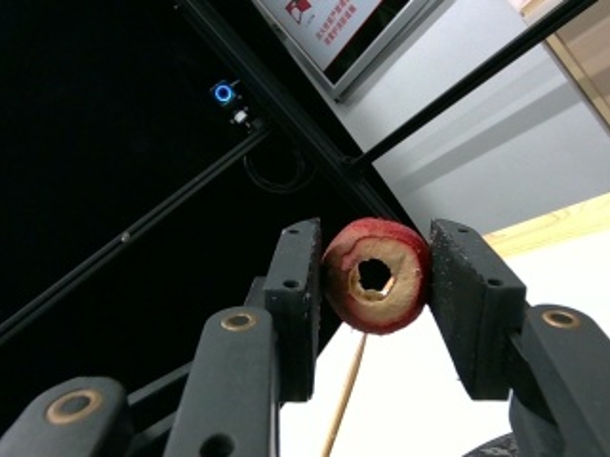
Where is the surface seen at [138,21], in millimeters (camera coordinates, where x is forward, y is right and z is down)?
(1396, -540, -676)

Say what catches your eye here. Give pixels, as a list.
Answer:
- skewer (344, 400)

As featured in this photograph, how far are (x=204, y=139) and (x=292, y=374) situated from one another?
1434mm

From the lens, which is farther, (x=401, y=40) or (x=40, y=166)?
(x=401, y=40)

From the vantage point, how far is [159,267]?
1246 millimetres

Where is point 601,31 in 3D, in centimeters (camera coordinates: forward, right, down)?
(114.4, 87.8, -58.6)

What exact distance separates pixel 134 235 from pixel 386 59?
1.054 metres

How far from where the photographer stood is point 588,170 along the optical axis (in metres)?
1.335

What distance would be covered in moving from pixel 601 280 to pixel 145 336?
1.148 meters

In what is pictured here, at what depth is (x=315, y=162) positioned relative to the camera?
5.029 ft

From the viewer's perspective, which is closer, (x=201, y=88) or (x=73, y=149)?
(x=73, y=149)

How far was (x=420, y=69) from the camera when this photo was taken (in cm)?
145.5

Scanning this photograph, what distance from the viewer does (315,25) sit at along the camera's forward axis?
155.5 centimetres

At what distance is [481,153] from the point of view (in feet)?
5.011

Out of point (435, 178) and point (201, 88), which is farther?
point (435, 178)

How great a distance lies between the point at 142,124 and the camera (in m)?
1.327

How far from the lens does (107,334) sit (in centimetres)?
113.9

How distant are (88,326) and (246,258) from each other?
0.493 metres
